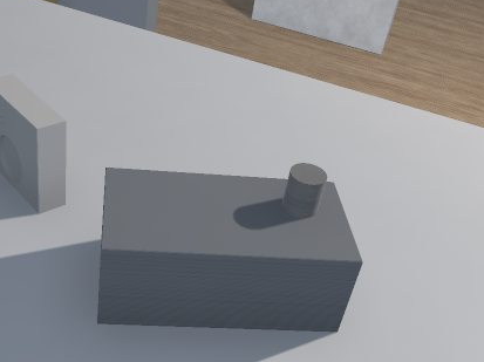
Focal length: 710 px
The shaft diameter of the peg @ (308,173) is 2.2 cm.
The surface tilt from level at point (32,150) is 90°.
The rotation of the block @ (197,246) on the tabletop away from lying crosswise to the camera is 7°.
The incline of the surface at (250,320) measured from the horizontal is 90°.
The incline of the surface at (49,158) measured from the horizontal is 90°.
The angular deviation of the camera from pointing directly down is 56°.
